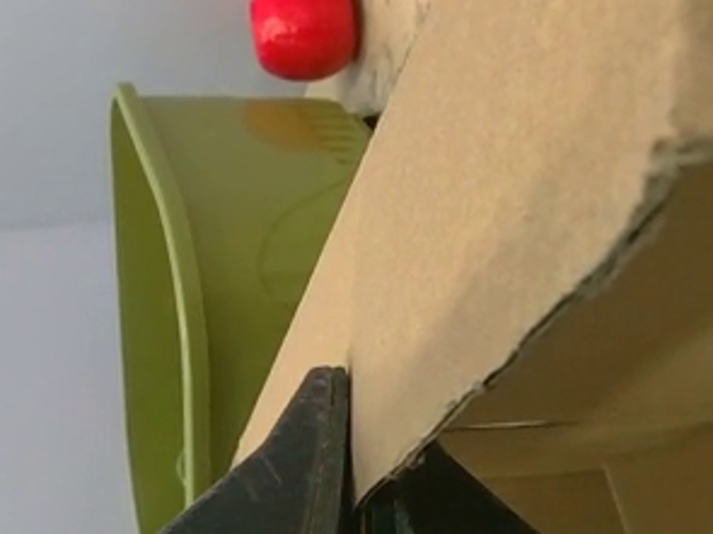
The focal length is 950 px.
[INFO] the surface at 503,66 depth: 9 centimeters.
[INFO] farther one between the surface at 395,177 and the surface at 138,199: The surface at 138,199.
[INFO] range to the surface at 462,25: 11 centimeters.
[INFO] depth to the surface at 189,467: 47 centimeters.
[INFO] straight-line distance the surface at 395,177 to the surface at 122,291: 60 centimeters.
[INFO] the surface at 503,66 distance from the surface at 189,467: 41 centimeters.
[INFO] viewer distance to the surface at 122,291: 71 centimeters.
